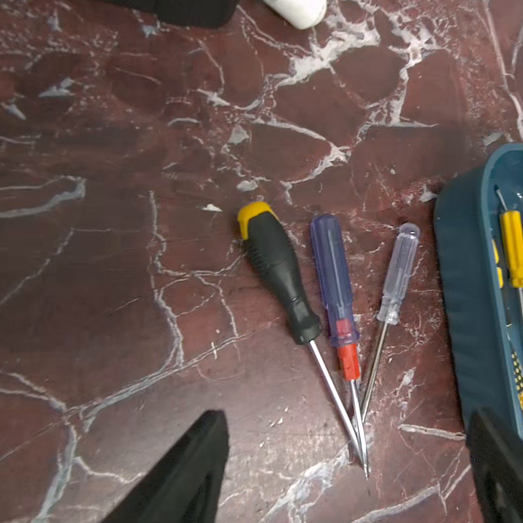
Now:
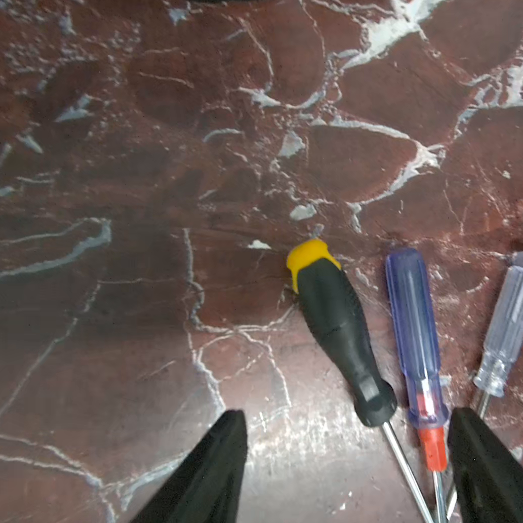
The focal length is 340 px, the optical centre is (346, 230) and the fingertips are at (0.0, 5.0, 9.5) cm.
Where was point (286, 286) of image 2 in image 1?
[234, 241]
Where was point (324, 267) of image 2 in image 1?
[267, 219]
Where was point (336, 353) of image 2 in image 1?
[276, 283]
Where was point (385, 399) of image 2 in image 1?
[313, 320]
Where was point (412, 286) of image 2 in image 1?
[331, 241]
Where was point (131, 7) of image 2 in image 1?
[111, 19]
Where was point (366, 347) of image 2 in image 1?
[299, 281]
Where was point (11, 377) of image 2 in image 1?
out of view
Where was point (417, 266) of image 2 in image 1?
[334, 226]
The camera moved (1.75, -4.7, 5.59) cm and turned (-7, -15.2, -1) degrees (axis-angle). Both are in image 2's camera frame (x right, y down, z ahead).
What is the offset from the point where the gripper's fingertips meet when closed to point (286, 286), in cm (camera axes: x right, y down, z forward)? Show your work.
Same point in image 1: (234, 241)
Lens distortion: small
With the camera's turn undone = (234, 241) rotated by (7, 15.2, 1) degrees = (328, 199)
Shift in y = 199 - 286 = -87 px
Pixels from centre = 199 - 230 = -31 px
Depth = (focal length * move down - pixels from centre * move ahead) / shift = (340 * (-4.7) - (-31) * 5.59) / (-87) = (-1598 - (-173.29)) / (-87) = -1424.71 / (-87) = 16.4 cm
Right of the camera = (x - centre x) * depth / focal length = (286 - 346) * 16.4 / 340 = -2.9 cm
Down from the camera = (y - centre y) * depth / focal length = (286 - 230) * 16.4 / 340 = 2.7 cm
From the fingertips = (right, down, depth) - fingertips = (-2.9, 2.7, 16.4) - (0.0, 5.0, 9.5) = (-2.9, -2.3, 6.9) cm
Would closing now pinch that exact spot? no
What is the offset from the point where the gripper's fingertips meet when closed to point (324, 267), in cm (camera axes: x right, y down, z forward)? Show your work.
Same point in image 1: (267, 219)
Lens distortion: small
With the camera's turn undone = (267, 219) rotated by (7, 15.2, 1) degrees = (359, 177)
Shift in y = 177 - 267 = -90 px
Pixels from centre = 177 - 230 = -53 px
Depth = (focal length * move down - pixels from centre * move ahead) / shift = (340 * (-4.7) - (-53) * 5.59) / (-90) = (-1598 - (-296.27)) / (-90) = -1301.73 / (-90) = 14.5 cm
Right of the camera = (x - centre x) * depth / focal length = (324 - 346) * 14.5 / 340 = -0.9 cm
Down from the camera = (y - centre y) * depth / focal length = (267 - 230) * 14.5 / 340 = 1.6 cm
From the fingertips = (right, down, depth) - fingertips = (-0.9, 1.6, 14.5) - (0.0, 5.0, 9.5) = (-0.9, -3.4, 5.0) cm
Would closing now pinch that exact spot? no
